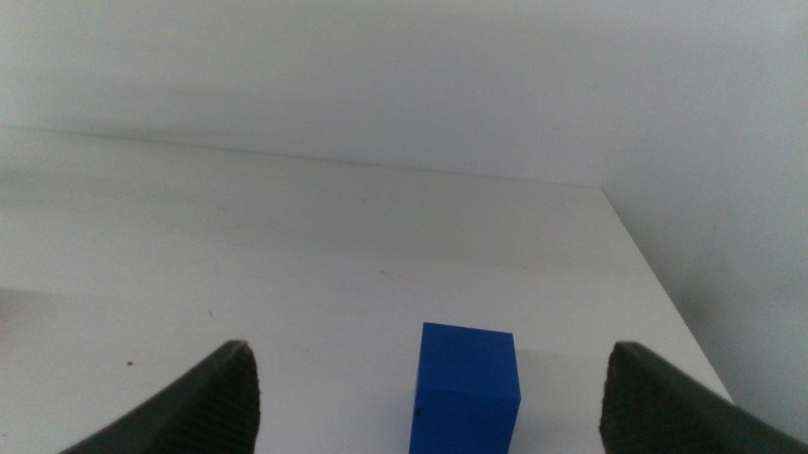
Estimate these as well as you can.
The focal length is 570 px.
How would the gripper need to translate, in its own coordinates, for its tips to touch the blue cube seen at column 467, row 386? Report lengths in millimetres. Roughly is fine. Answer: 24 mm to the right, 88 mm down and 124 mm forward
